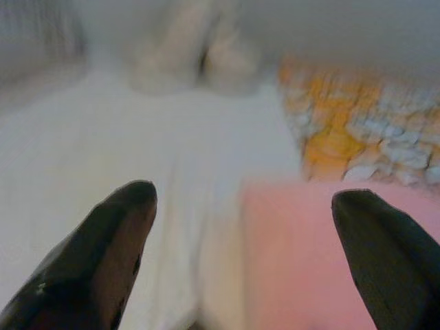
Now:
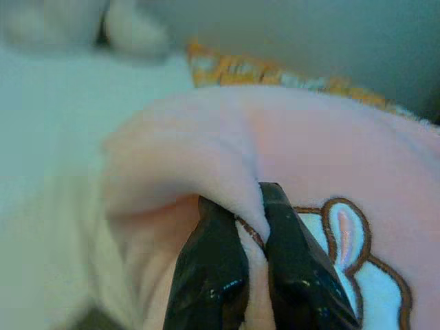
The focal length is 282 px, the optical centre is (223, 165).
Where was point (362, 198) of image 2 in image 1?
out of view
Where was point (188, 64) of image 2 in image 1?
[280, 90]
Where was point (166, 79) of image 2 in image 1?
[258, 105]
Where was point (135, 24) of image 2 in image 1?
[233, 55]
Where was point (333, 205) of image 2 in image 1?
out of view
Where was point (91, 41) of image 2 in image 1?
[194, 72]
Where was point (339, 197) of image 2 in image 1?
out of view
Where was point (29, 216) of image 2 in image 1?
hidden
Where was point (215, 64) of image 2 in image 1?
[306, 88]
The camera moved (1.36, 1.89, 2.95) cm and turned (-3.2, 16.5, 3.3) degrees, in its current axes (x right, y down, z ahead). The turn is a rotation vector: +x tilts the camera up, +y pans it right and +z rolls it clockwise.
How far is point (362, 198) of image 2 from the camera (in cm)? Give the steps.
In image 1: out of view, so can't triangulate
Depth by eye ≈ 11.4 cm
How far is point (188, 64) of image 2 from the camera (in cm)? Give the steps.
In image 1: (280, 90)
Lens distortion: small
Without the rotation = (280, 90) rotated by (3.2, -16.5, -3.3) degrees = (193, 73)
Parallax in y = 73 - 64 = 9 px, too small to triangulate
Depth by eye ≈ 92.3 cm
